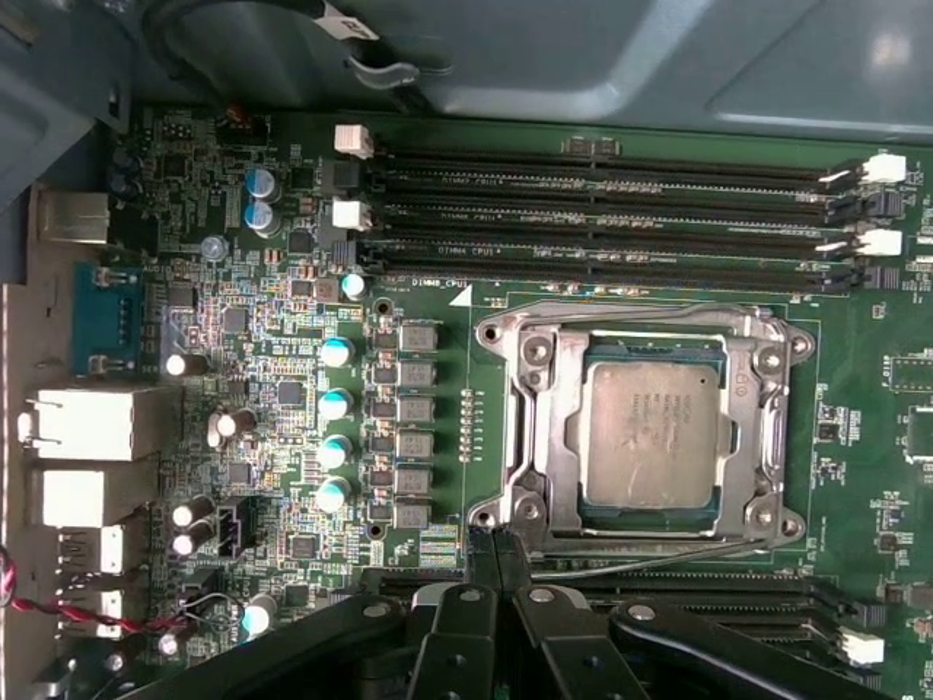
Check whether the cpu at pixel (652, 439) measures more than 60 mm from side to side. nope
